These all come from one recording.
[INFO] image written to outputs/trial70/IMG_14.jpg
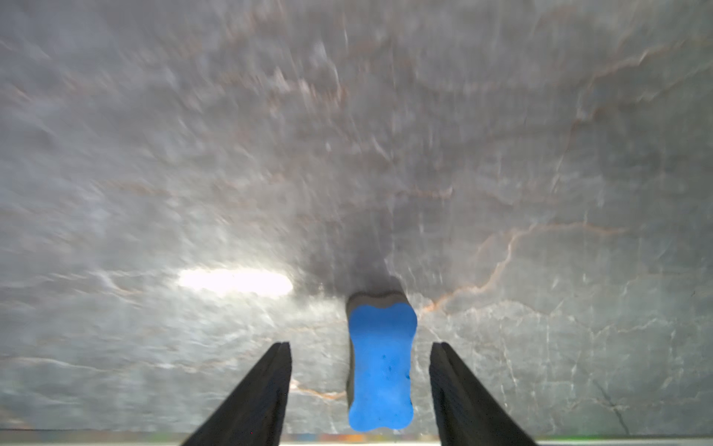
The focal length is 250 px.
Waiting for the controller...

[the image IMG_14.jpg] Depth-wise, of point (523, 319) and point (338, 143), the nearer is point (338, 143).
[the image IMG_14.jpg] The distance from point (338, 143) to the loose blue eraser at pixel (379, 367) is 118 mm.
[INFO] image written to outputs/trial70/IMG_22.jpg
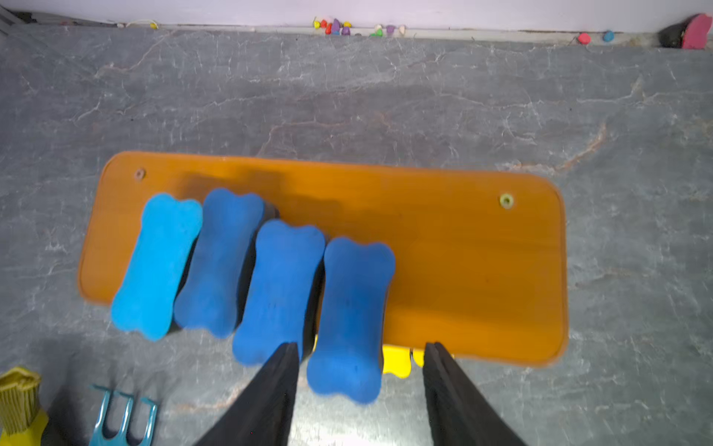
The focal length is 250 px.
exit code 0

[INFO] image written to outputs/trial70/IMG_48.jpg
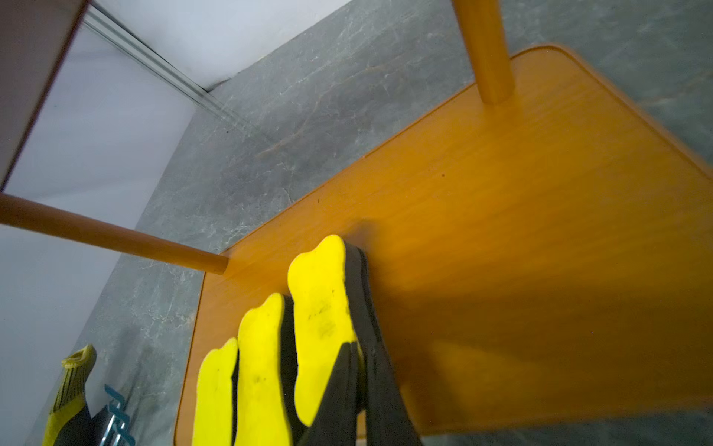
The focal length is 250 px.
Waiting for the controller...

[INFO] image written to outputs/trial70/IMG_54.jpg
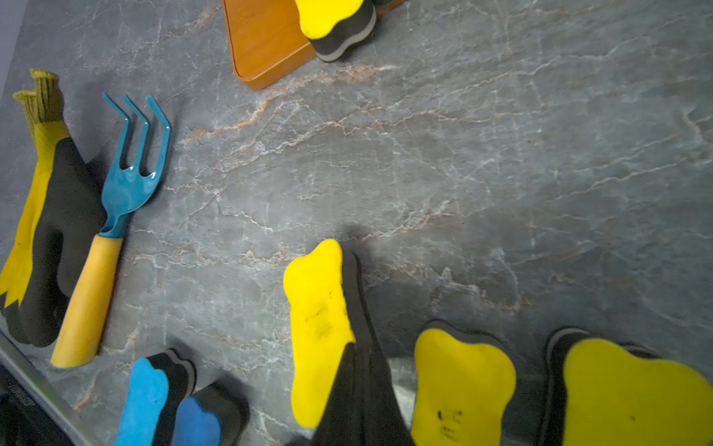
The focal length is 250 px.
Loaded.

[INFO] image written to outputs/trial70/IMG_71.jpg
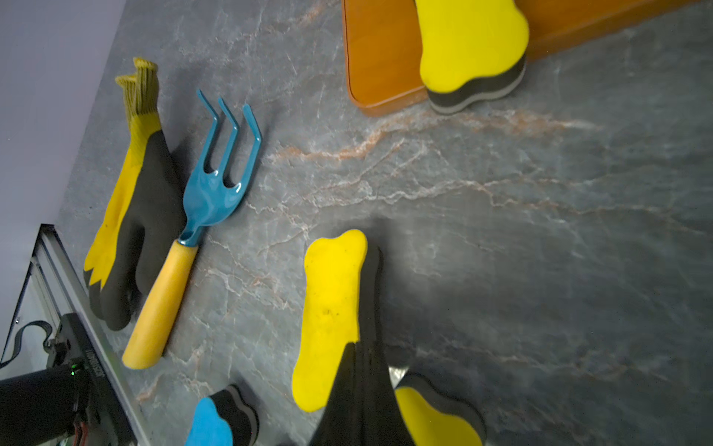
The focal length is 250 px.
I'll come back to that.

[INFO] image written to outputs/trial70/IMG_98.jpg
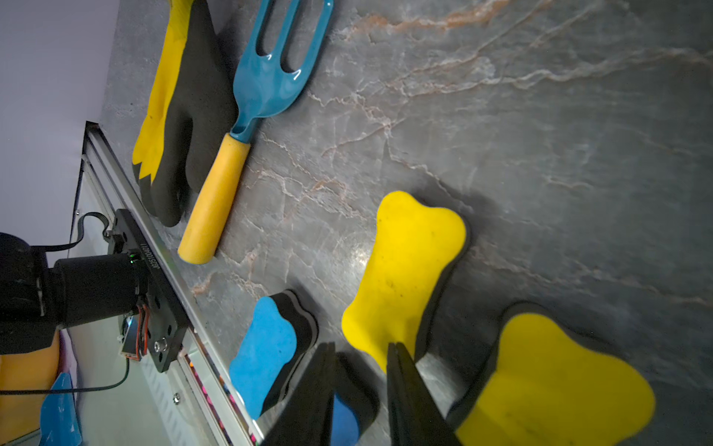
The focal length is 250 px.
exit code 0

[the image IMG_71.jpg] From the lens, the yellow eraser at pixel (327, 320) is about 106 mm away.
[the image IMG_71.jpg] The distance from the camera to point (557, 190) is 103 mm.
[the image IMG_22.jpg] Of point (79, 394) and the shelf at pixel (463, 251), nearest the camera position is the shelf at pixel (463, 251).
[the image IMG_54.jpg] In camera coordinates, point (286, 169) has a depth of 167 mm.
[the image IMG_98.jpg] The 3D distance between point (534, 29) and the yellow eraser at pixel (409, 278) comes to 103 mm.
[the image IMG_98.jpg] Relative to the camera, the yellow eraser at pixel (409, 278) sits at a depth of 99 mm.
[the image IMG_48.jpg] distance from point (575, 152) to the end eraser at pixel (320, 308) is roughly 118 mm
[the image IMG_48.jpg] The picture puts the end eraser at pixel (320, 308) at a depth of 110 mm.
